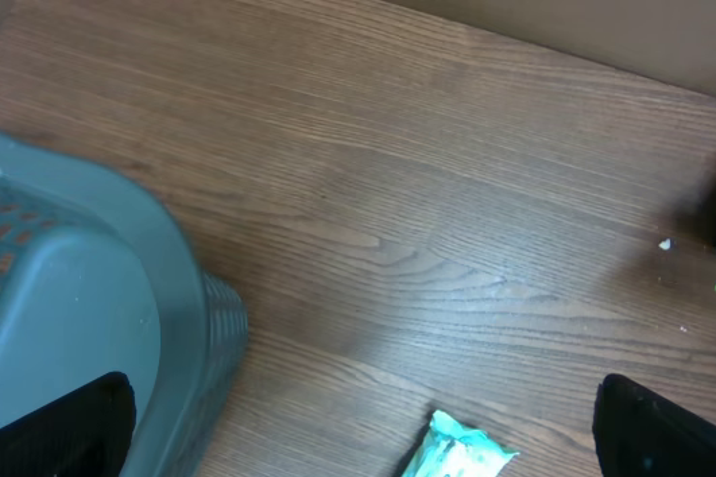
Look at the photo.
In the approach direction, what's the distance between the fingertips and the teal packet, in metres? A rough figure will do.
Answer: 0.19 m
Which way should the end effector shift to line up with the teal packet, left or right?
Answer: right
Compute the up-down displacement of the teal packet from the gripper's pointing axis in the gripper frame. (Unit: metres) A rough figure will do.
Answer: down: 0.27 m
